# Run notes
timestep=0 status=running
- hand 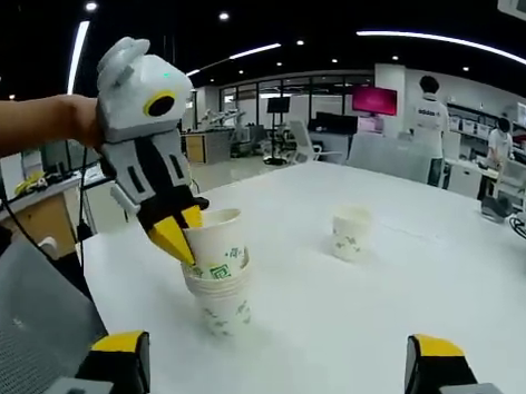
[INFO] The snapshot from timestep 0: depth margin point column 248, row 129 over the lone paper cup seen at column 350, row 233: 5.20 metres.
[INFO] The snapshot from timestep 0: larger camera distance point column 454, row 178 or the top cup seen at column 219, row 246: Point column 454, row 178.
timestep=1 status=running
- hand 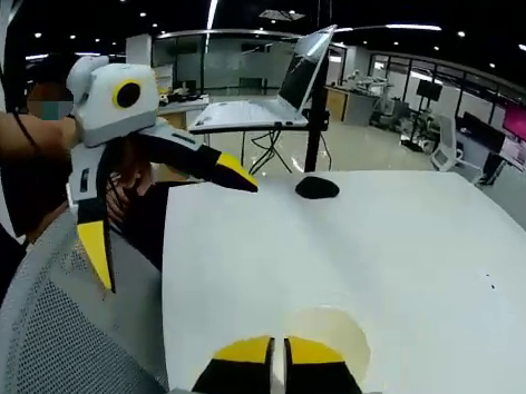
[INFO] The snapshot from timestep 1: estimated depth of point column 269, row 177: 0.61 metres.
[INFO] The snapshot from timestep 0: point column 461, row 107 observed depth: 3.23 metres.
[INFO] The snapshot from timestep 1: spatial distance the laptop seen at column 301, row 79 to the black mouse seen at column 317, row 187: 0.27 metres.
